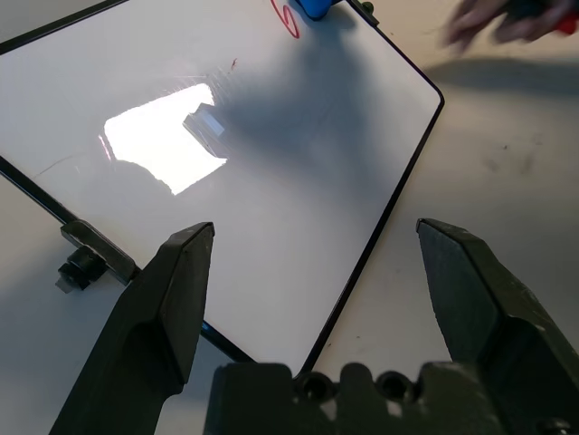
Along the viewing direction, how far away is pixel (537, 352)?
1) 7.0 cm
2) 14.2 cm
1
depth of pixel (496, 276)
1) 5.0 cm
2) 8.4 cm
2
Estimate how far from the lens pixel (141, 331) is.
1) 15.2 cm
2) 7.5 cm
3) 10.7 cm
2
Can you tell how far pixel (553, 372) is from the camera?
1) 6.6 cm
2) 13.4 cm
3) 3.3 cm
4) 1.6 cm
1
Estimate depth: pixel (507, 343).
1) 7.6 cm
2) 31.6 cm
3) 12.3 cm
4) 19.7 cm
1
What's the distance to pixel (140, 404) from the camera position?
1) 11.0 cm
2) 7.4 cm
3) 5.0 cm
2
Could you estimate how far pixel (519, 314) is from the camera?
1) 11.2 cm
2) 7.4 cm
2
